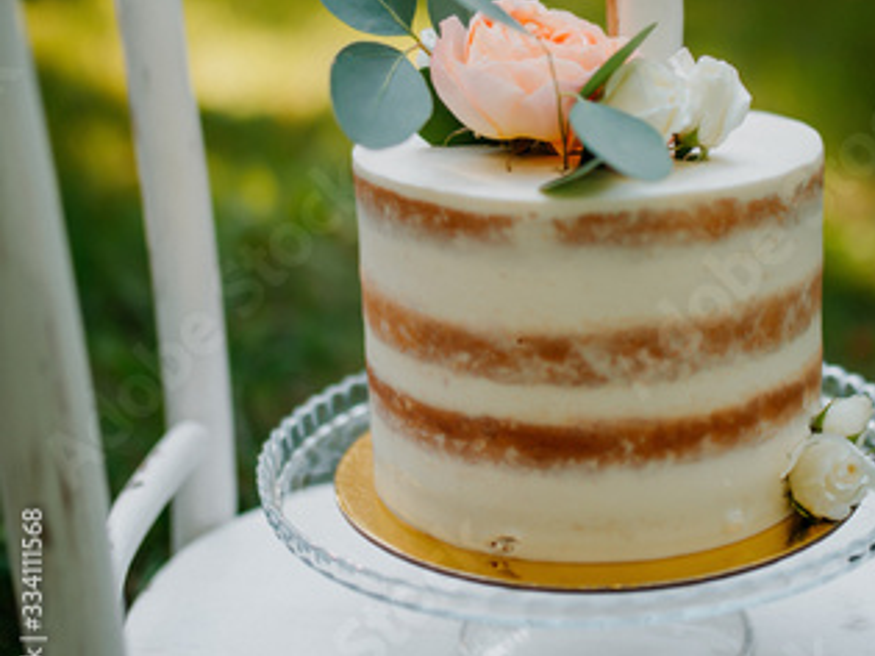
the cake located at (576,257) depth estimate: 0.673 metres.
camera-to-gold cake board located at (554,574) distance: 0.693 metres.
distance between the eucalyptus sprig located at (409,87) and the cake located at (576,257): 0.085 metres.
